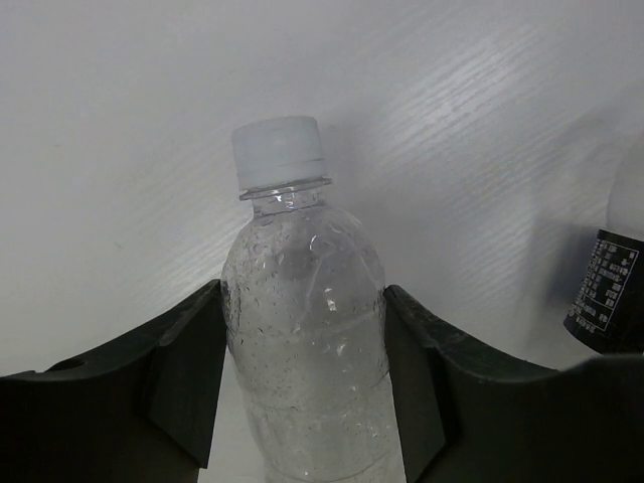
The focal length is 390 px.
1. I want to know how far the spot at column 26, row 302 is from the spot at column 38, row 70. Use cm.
12.6 centimetres
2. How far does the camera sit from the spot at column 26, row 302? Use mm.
221 millimetres
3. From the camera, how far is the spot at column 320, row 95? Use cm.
18.3 centimetres
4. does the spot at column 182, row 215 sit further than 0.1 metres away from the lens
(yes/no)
yes
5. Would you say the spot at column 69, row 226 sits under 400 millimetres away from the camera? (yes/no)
yes
